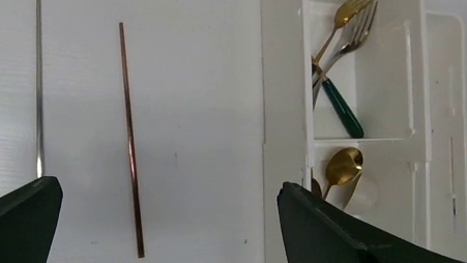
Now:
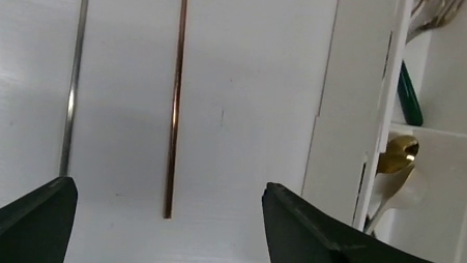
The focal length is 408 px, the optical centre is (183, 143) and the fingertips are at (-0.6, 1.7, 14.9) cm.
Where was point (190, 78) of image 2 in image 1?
[140, 130]
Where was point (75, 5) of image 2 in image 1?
[31, 88]
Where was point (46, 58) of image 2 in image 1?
[12, 135]
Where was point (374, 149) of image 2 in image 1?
[305, 164]
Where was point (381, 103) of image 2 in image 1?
[303, 124]
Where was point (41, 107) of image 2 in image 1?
[14, 176]
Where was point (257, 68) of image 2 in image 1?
[200, 112]
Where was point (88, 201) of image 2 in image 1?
[67, 252]
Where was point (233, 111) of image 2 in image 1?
[185, 153]
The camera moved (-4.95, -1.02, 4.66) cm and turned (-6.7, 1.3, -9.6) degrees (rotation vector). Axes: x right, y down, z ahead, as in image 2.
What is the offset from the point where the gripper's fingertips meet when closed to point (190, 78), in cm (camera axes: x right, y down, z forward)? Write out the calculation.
Match in image 1: (140, 130)
Lens distortion: small
Without the rotation = (140, 130) rotated by (6.7, -1.3, 9.6) degrees = (137, 74)
Disparity in x = 137 − 190 = -53 px
Pixels from centre = 137 − 183 = -46 px
Depth = (focal length × move right − pixels from centre × move ahead) / disparity = (408 × (-4.95) − (-46) × 4.66) / (-53) = (-2019.6 − (-214.36)) / (-53) = -1805.24 / (-53) = 34.1 cm
Right of the camera = (x − centre x) × depth / focal length = (190 − 183) × 34.1 / 408 = 0.6 cm
Down from the camera = (y − centre y) × depth / focal length = (78 − 143) × 34.1 / 408 = -5.4 cm
From the fingertips = (right, down, depth) − fingertips = (0.6, -5.4, 34.1) − (-0.6, 1.7, 14.9) = (1.2, -7.1, 19.2) cm
If I closed now, would that point be between the fingertips? no
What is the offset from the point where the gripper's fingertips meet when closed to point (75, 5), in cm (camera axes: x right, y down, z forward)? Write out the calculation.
Match in image 1: (31, 88)
Lens distortion: small
Without the rotation = (31, 88) rotated by (6.7, -1.3, 9.6) degrees = (32, 11)
Disparity in x = 32 − 75 = -43 px
Pixels from centre = 32 − 183 = -151 px
Depth = (focal length × move right − pixels from centre × move ahead) / disparity = (408 × (-4.95) − (-151) × 4.66) / (-43) = (-2019.6 − (-703.66)) / (-43) = -1315.94 / (-43) = 30.6 cm
Right of the camera = (x − centre x) × depth / focal length = (75 − 183) × 30.6 / 408 = -8.1 cm
Down from the camera = (y − centre y) × depth / focal length = (5 − 143) × 30.6 / 408 = -10.3 cm
From the fingertips = (right, down, depth) − fingertips = (-8.1, -10.3, 30.6) − (-0.6, 1.7, 14.9) = (-7.5, -12.0, 15.7) cm
If I closed now, would that point be between the fingertips? no
